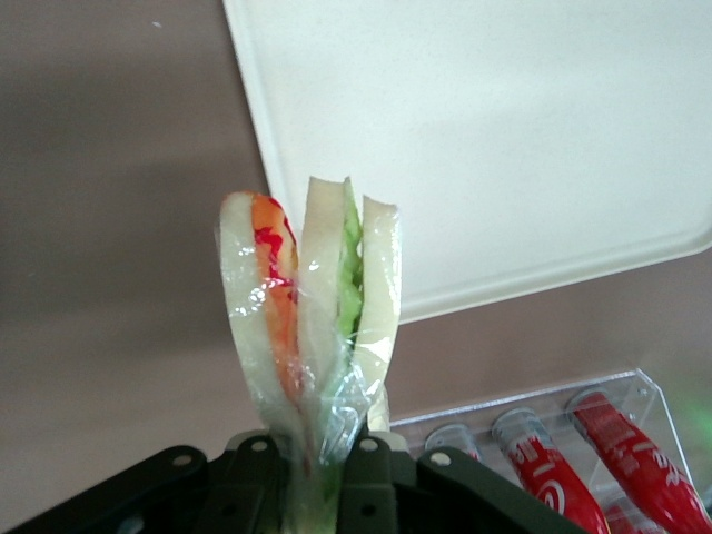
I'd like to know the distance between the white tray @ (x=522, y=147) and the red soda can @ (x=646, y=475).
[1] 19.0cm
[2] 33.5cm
2

